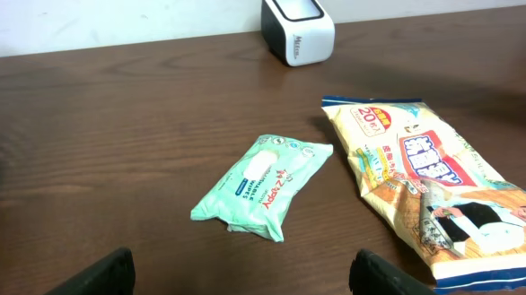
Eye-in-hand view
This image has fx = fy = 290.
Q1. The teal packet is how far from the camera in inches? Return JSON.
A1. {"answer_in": 9.6}

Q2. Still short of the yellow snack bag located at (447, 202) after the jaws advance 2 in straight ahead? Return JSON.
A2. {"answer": true}

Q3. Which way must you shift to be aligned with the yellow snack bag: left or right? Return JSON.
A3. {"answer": "right"}

